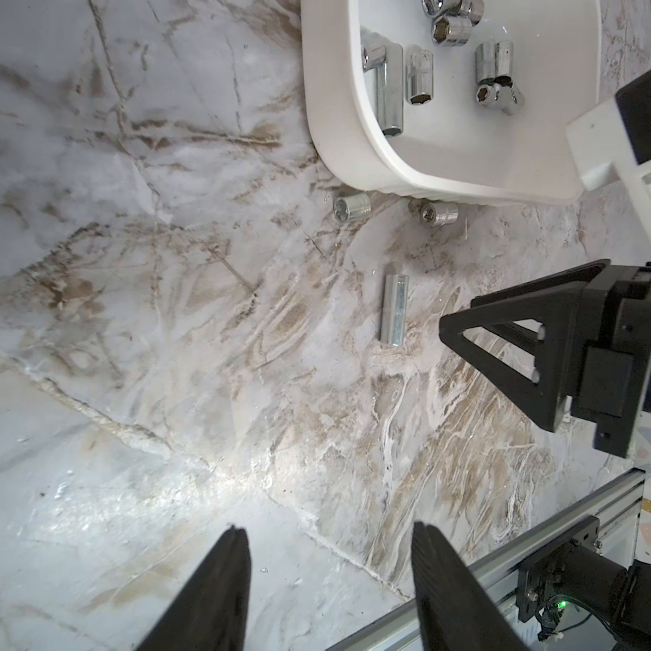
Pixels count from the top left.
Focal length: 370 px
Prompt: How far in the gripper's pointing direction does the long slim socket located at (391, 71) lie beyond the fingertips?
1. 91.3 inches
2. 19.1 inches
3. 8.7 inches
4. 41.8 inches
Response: 3

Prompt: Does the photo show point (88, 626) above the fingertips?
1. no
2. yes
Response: 1

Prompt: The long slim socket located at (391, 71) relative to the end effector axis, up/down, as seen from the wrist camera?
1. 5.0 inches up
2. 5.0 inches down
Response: 1

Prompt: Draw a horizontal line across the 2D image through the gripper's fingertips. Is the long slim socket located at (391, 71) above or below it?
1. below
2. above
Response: 2

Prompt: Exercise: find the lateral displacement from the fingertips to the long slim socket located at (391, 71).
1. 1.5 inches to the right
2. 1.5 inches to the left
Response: 1

